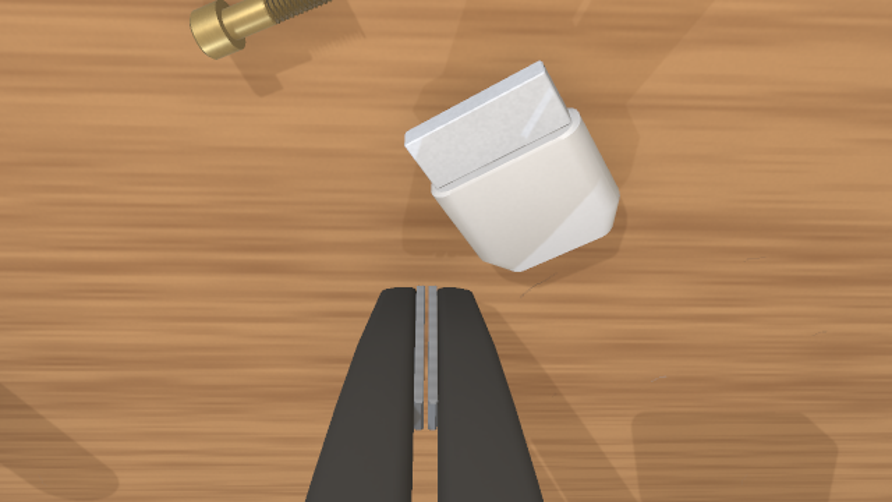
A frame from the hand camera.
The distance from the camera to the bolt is 0.102 meters.
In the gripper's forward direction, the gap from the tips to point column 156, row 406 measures 0.007 meters.
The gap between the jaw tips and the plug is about 0.036 meters.
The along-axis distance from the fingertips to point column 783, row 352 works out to 0.009 meters.
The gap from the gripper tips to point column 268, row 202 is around 0.036 meters.
